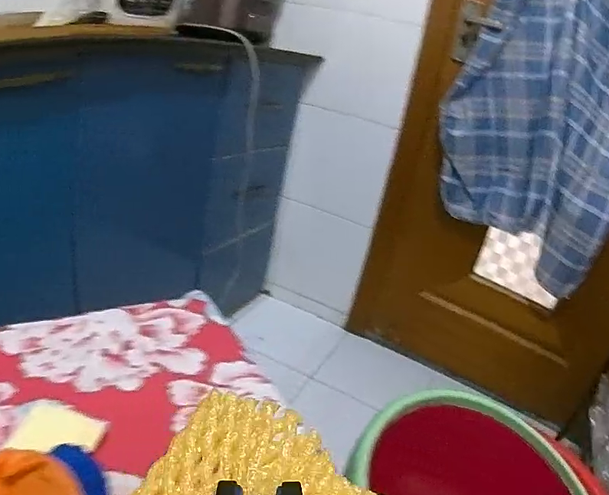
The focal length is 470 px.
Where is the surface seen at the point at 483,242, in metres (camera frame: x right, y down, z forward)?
(0.483, -0.033, 1.224)

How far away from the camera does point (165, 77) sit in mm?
799

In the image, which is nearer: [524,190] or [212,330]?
[212,330]

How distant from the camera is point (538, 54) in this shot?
100.0 cm

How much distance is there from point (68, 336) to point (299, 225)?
1116 millimetres

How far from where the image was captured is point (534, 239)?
115.7 centimetres

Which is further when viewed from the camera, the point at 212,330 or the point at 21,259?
the point at 21,259

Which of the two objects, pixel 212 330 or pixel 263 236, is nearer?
pixel 212 330

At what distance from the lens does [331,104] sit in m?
1.302

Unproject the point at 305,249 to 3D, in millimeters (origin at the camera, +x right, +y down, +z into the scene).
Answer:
(2, 6, 1469)

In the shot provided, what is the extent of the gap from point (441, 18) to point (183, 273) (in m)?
0.919

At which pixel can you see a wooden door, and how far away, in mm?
(428, 172), 1230 mm

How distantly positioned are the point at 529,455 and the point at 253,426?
388 millimetres

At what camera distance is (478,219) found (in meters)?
1.180

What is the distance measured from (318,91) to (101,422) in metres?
1.189

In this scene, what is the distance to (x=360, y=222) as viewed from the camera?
1371mm

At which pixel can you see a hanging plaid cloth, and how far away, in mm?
(573,64), 941 mm

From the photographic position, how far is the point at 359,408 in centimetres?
116.9

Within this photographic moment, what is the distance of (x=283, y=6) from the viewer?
126.0cm
